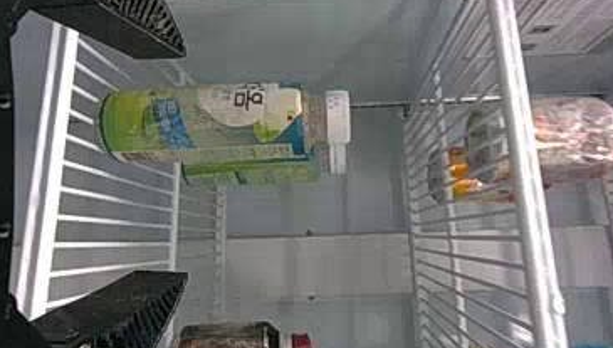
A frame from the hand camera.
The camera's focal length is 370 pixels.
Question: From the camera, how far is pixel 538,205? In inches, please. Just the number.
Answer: 7.8

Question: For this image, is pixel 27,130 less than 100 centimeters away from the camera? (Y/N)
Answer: Y.

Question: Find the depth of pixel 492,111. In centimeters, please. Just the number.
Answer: 24.0

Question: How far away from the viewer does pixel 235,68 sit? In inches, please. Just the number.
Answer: 16.6

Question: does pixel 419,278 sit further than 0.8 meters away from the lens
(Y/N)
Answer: N.

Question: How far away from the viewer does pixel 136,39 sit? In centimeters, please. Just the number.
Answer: 16.2

